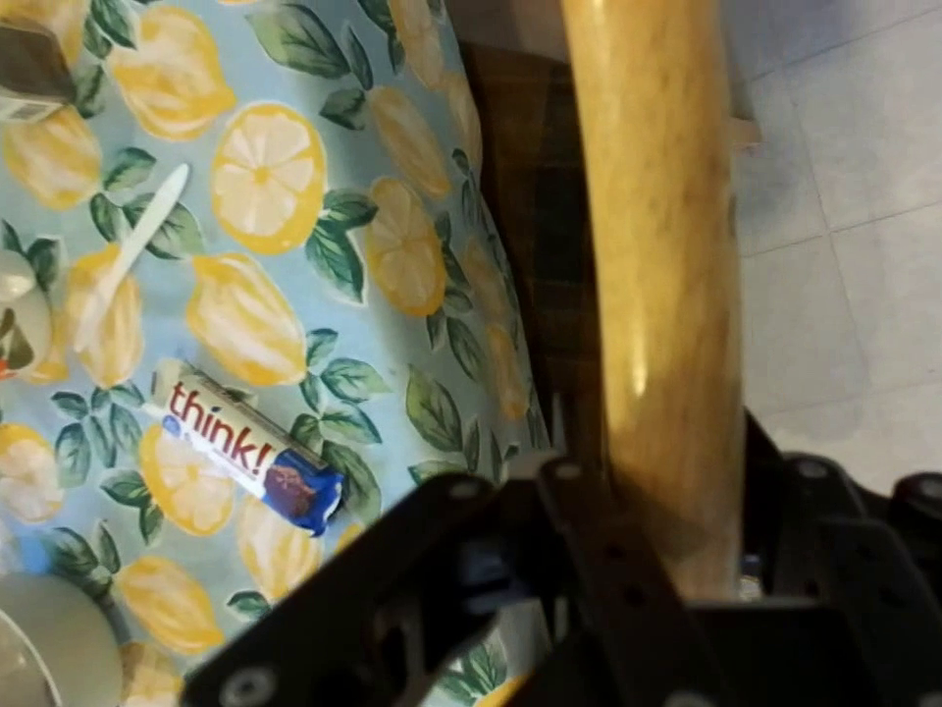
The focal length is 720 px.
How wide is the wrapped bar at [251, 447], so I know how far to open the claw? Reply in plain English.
The real width of the wrapped bar at [251, 447] is roughly 3.7 centimetres.
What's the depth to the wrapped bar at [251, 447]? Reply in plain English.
From the lens, the wrapped bar at [251, 447] is about 40.5 centimetres away.
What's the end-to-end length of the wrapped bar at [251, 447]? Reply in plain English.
The overall length of the wrapped bar at [251, 447] works out to 13.0 centimetres.
